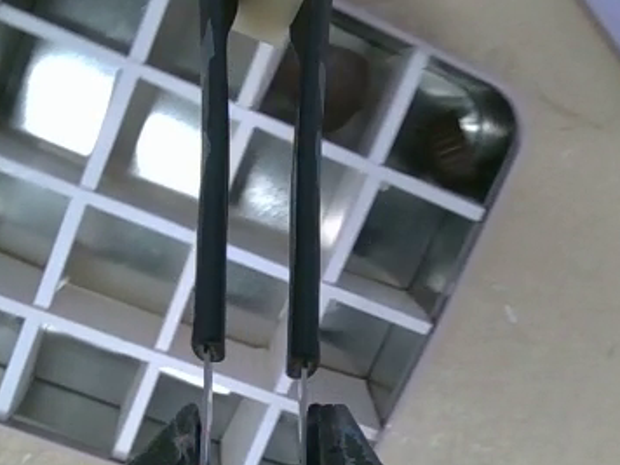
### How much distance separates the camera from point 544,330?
Around 337 millimeters

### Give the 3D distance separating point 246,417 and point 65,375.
Around 83 millimeters

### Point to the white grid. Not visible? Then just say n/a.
86,199

